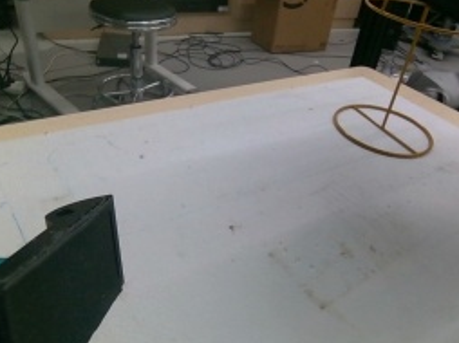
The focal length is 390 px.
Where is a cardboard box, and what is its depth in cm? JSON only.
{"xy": [295, 6], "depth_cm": 273.9}
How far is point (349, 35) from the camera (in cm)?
359.0
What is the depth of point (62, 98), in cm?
171.8
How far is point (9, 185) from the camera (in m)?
0.398
